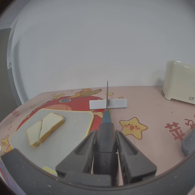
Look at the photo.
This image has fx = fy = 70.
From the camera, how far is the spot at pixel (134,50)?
28.9 cm
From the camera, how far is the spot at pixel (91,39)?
31.5 cm
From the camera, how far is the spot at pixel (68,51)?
36.8 cm
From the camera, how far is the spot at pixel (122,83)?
38.9 cm
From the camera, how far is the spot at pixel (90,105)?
20.9 cm
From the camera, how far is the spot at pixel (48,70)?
45.3 cm
